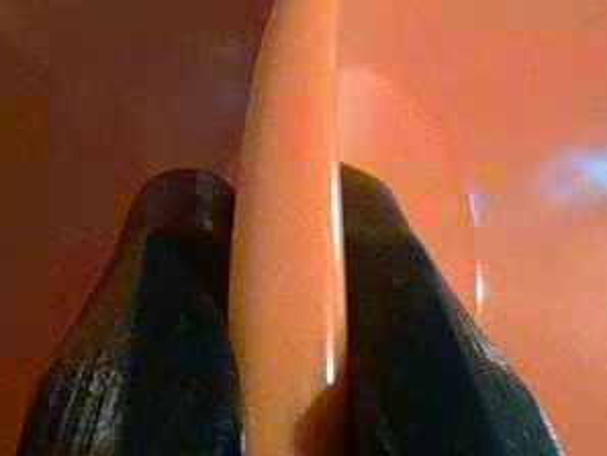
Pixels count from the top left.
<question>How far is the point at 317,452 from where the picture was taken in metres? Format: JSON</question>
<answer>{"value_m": 0.064}</answer>
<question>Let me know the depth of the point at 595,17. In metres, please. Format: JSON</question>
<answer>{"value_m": 0.194}</answer>
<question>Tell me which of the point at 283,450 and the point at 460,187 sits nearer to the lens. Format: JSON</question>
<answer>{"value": "point at 283,450"}</answer>
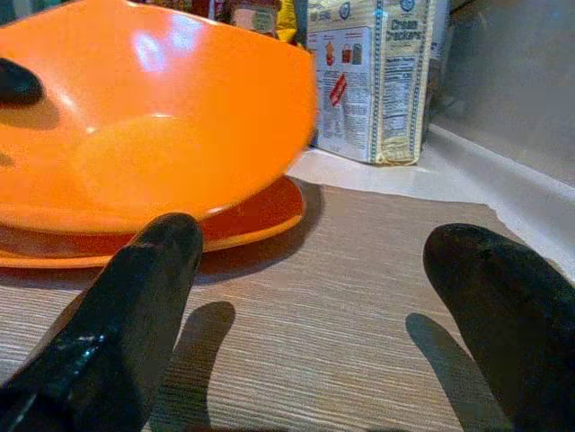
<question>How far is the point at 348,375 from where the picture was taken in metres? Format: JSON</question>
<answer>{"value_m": 0.108}</answer>
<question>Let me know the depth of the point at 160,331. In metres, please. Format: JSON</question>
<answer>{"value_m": 0.074}</answer>
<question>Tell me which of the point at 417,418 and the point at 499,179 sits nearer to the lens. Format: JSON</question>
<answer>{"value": "point at 417,418"}</answer>
